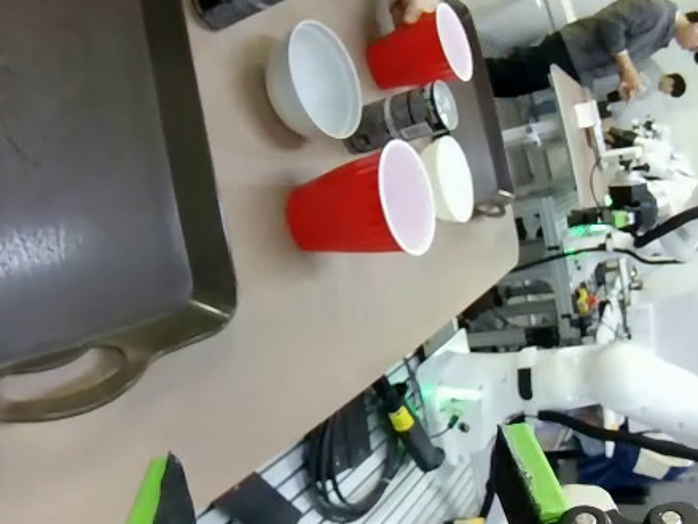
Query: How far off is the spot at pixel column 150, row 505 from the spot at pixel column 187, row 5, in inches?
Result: ~16.5 in
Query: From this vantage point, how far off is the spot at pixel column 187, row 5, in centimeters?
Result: ~42.7 cm
